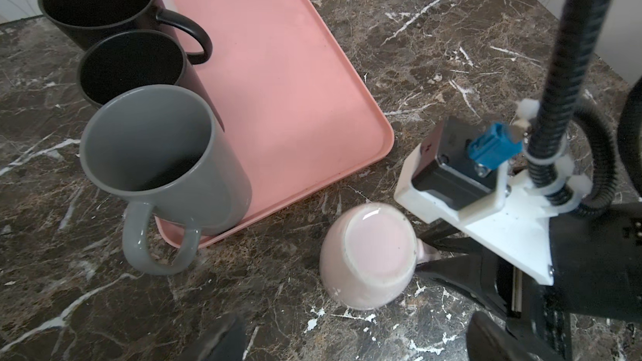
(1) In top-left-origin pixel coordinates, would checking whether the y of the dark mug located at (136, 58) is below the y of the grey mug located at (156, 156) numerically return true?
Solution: yes
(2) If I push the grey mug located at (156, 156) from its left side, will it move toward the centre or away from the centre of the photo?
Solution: toward the centre
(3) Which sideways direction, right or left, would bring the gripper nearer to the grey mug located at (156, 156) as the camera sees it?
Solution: left
